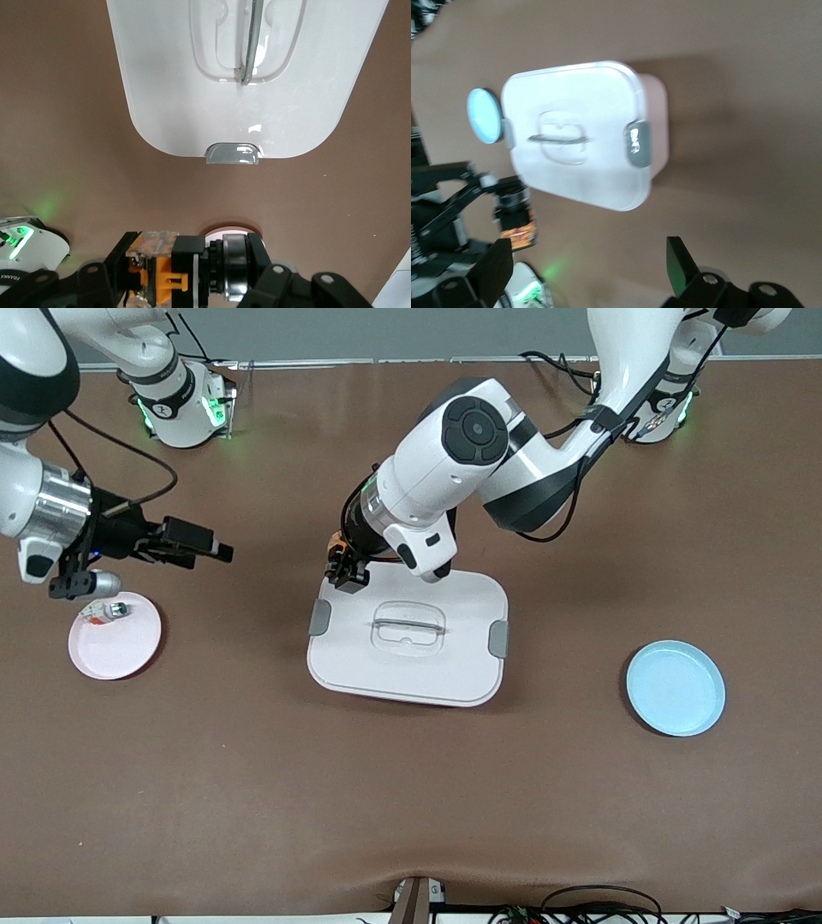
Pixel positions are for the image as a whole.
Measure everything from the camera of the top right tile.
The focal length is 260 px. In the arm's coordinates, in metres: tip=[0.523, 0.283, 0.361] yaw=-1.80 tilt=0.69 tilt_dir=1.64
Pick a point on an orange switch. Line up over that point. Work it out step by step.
Orange switch: pixel (518, 233)
Where the gripper would land: (731, 129)
Offset right in the image ≈ -0.122 m
Offset up in the image ≈ -0.061 m
Image right, in the arm's axes = (cos(yaw), sin(yaw)) = (cos(-1.80), sin(-1.80)) = (-0.227, -0.974)
Image up, in the arm's axes = (-sin(yaw), cos(yaw)) = (0.974, -0.227)
Move = offset right * image right + offset up * image up = -0.122 * (-0.227, -0.974) + (-0.061) * (0.974, -0.227) = (-0.032, 0.133) m
New position = tip + move = (0.523, 0.283) + (-0.032, 0.133) = (0.491, 0.416) m
Distance to move = sqrt((-0.032)^2 + 0.133^2) = 0.137 m
Lined up to begin with (within 0.02 m)? 0.137 >= 0.02, so no
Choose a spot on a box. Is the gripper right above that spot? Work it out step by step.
Box: pixel (582, 141)
Where the gripper would land: (731, 129)
Offset right in the image ≈ -0.192 m
Offset up in the image ≈ -0.015 m
Image right, in the arm's axes = (cos(yaw), sin(yaw)) = (cos(-1.80), sin(-1.80)) = (-0.227, -0.974)
Image up, in the arm's axes = (-sin(yaw), cos(yaw)) = (0.974, -0.227)
Move = offset right * image right + offset up * image up = -0.192 * (-0.227, -0.974) + (-0.015) * (0.974, -0.227) = (0.029, 0.190) m
New position = tip + move = (0.523, 0.283) + (0.029, 0.190) = (0.552, 0.473) m
Distance to move = sqrt(0.029^2 + 0.190^2) = 0.192 m
Lined up (within 0.02 m)? 0.192 >= 0.02, so no
